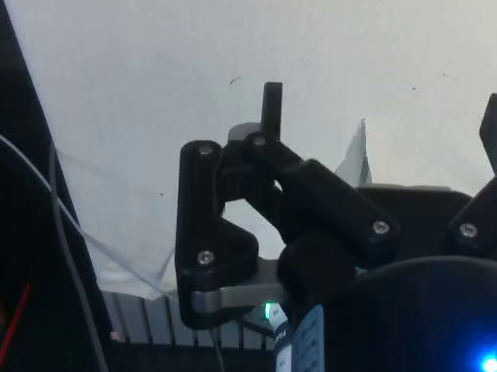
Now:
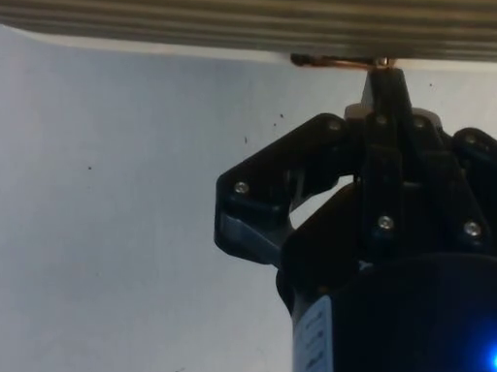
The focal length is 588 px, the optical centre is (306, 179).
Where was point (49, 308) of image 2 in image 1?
[127, 9]
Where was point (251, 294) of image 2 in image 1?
[297, 2]
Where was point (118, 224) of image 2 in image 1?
out of view
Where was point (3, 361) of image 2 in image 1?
[89, 61]
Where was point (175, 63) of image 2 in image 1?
out of view
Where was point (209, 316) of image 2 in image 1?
[260, 23]
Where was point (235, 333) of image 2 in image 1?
[282, 42]
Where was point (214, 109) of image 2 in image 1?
out of view
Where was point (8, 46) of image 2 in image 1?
out of view
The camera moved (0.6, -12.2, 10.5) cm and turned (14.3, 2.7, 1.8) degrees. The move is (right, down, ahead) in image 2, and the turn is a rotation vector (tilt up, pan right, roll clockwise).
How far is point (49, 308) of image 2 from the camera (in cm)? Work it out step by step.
Same point in image 1: (127, 9)
Lens distortion: small
Without the rotation = (127, 9) rotated by (-14.3, -2.7, -1.8) degrees = (101, 165)
Disparity in y = 165 - 308 = -143 px
Pixels from centre = 165 - 179 = -14 px
Depth = (focal length × move down - pixels from centre × move ahead) / disparity = (588 × (-12.2) - (-14) × 10.5) / (-143) = (-7173.6 - (-147)) / (-143) = -7026.6 / (-143) = 49.1 cm
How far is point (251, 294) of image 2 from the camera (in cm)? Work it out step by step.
Same point in image 1: (297, 2)
Lens distortion: small
Without the rotation = (297, 2) rotated by (-14.3, -2.7, -1.8) degrees = (267, 154)
Disparity in y = 154 - 294 = -140 px
Pixels from centre = 154 - 179 = -25 px
Depth = (focal length × move down - pixels from centre × move ahead) / disparity = (588 × (-12.2) - (-25) × 10.5) / (-140) = (-7173.6 - (-262.5)) / (-140) = -6911.1 / (-140) = 49.4 cm
